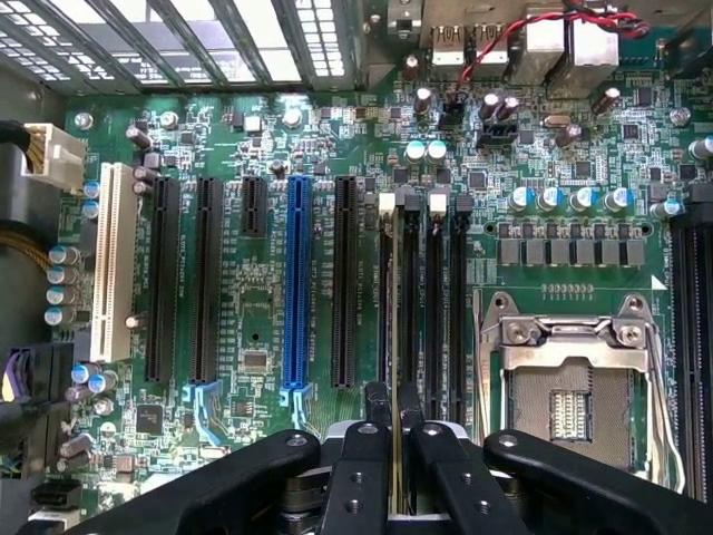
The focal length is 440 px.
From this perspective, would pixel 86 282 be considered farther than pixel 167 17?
Yes

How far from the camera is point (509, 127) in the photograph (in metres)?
0.185

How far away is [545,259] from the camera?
0.186m

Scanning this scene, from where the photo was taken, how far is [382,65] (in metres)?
0.199

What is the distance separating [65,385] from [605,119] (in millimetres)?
266

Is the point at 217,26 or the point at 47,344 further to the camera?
the point at 47,344

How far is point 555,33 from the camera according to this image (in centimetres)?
16.7

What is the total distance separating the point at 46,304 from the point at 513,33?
236 mm

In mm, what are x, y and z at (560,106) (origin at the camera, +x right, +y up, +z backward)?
(91, 74, -193)

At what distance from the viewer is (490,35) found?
17.9 cm

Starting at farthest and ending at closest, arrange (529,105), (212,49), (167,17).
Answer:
(529,105)
(212,49)
(167,17)

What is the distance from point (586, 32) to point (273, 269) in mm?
156

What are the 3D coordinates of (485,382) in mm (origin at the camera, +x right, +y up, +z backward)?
(54, -46, -183)

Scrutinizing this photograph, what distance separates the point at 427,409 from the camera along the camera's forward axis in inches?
7.22

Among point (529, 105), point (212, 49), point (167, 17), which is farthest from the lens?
point (529, 105)

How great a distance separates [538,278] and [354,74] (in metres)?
0.117

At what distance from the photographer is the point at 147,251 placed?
0.199 meters

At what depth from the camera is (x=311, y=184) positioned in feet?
0.643

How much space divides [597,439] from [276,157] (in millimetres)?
183

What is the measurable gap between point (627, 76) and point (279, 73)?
0.153 meters

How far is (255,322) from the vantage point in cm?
19.5

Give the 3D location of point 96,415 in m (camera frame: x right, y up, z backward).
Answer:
(-0.117, -0.065, -0.197)

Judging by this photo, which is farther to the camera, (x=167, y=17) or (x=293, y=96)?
(x=293, y=96)
